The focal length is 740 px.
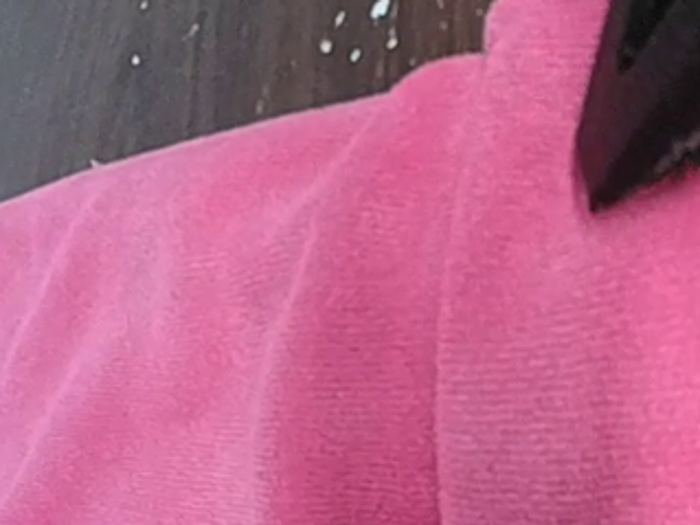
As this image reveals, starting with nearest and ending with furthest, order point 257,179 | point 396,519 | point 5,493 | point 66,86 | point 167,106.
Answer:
point 396,519, point 257,179, point 5,493, point 167,106, point 66,86

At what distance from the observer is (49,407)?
17.1 centimetres

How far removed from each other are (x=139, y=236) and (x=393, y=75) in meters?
0.067

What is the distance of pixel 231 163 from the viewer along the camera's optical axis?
154 mm

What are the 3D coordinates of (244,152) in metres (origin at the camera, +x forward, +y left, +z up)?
(0.153, 0.022, 0.023)

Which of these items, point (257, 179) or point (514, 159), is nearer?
point (514, 159)

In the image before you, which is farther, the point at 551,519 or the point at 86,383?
the point at 86,383

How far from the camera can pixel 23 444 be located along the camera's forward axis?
0.175 metres

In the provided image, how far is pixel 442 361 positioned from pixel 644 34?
0.158 feet

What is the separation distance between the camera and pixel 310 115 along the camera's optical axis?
0.483 ft

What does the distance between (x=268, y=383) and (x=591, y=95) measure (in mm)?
67

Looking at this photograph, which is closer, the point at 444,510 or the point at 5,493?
the point at 444,510

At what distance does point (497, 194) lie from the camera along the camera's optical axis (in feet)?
0.308

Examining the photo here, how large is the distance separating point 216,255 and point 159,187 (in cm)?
3.0

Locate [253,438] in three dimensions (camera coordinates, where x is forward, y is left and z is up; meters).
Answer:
(0.117, 0.016, -0.028)

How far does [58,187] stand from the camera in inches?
7.86

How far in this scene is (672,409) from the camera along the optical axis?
0.238 ft

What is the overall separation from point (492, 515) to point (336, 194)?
0.057m

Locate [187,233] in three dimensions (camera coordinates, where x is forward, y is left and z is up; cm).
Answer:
(15.5, 3.4, 0.6)

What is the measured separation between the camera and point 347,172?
0.394 feet

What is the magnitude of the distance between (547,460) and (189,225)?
0.097 m

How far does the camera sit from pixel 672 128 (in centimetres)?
6.5

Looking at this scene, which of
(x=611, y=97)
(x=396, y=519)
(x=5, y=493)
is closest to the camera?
(x=611, y=97)
